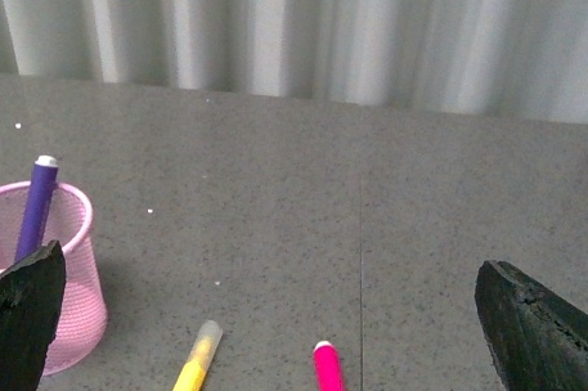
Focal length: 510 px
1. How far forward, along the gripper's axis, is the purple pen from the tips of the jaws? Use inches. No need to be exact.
7
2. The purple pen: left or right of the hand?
left
